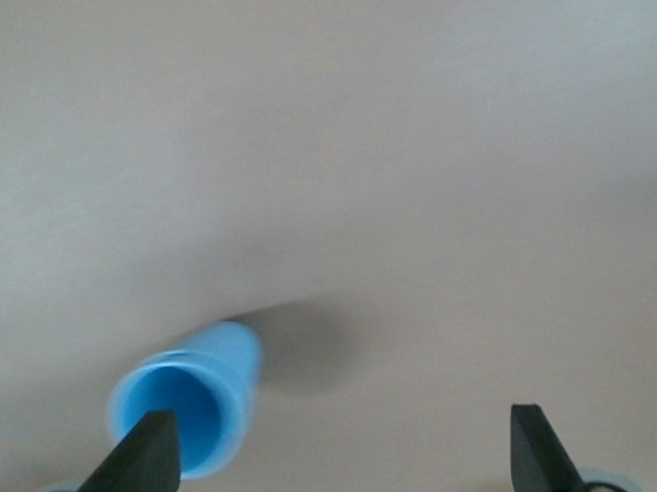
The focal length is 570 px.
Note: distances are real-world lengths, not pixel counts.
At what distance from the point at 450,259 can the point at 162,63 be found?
28.8 centimetres

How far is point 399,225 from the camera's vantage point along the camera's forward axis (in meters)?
0.471

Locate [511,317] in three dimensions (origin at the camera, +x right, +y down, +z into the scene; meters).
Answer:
(0.156, 0.061, 0.474)

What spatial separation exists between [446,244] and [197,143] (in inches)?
8.82

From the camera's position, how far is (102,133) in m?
0.490

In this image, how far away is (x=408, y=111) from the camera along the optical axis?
1.476 ft

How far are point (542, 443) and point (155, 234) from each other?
429 millimetres

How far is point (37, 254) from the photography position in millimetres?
521

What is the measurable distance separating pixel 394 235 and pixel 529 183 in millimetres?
119

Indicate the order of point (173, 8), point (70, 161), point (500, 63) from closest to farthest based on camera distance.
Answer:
point (500, 63) → point (173, 8) → point (70, 161)

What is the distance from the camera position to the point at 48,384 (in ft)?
1.795

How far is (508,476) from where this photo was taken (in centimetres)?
50.5

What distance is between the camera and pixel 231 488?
21.45 inches

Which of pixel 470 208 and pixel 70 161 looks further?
pixel 70 161

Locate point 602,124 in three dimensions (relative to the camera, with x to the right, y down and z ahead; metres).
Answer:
(0.219, -0.097, 0.429)

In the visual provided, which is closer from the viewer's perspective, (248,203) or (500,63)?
(500,63)

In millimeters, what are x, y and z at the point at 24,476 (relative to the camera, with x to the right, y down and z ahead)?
(-284, 216, 572)

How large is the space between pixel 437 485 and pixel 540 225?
0.254m

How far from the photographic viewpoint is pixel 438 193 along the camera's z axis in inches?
18.13

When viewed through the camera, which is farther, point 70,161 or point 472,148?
point 70,161

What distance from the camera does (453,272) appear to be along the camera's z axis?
47.3 centimetres

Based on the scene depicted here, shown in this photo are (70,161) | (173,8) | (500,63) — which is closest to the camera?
(500,63)

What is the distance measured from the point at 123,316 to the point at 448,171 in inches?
12.29
